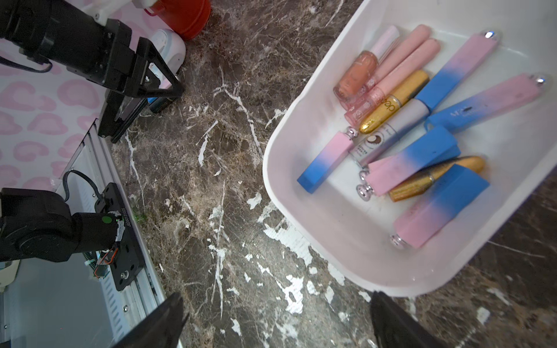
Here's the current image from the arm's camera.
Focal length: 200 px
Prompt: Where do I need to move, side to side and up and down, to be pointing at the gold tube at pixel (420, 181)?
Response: 5.1 inches to the right and 0.2 inches up to line up with the gold tube at pixel (420, 181).

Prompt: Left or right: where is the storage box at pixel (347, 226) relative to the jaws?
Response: Going by the photo, right.

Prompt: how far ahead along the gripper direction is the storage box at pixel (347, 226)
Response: 4.0 inches more.

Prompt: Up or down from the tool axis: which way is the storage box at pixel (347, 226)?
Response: For pointing at the storage box at pixel (347, 226), the required vertical shift in the tool frame is down.

